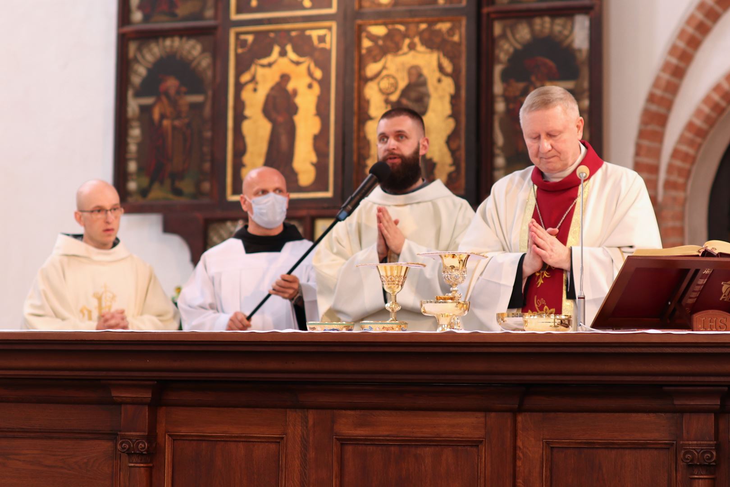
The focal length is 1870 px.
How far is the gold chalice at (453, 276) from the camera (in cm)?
631.6
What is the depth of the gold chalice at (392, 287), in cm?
635.5
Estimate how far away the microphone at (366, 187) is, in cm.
791.4
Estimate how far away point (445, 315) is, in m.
6.090
